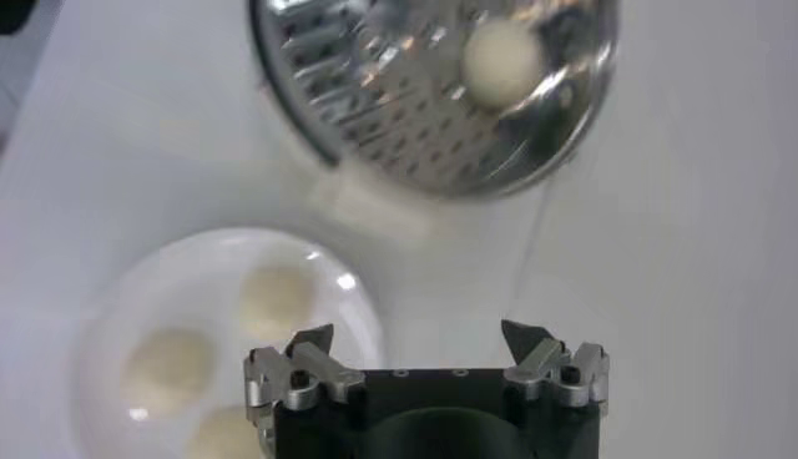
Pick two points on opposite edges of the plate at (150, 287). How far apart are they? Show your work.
Actual size ~ 30.2 cm
Edges: (79, 343), (379, 343)
Size in the image = 379 - 79 = 300 px
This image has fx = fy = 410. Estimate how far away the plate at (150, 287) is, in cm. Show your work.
Distance from the camera = focal length * actual size / size in the image = 410 * 30.2 / 300 = 41.3 cm
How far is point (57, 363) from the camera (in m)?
0.389
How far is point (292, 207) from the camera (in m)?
0.465
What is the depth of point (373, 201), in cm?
50.2
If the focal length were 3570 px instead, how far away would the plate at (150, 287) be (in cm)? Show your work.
Distance from the camera = focal length * actual size / size in the image = 3570 * 30.2 / 300 = 359.4 cm
